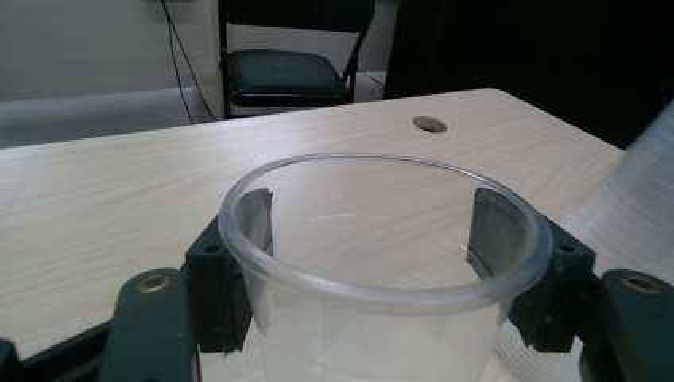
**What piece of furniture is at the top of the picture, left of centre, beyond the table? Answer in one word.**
Chair

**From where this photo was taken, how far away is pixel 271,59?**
roughly 125.0 cm

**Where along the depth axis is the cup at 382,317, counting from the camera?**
roughly 5.9 cm

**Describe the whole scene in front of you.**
Your dark gripper fingers are on either side of a clear plastic cup, above a light wood-grain table with a round hole near its far edge. A stack of translucent plastic cups leans in at the right. Behind the table are a dark folding chair, a pale wall with hanging cables, and a large black area.

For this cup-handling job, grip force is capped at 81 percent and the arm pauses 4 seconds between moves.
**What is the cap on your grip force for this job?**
Your grip force is capped at 81 percent.

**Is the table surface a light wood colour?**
Yes, it is.

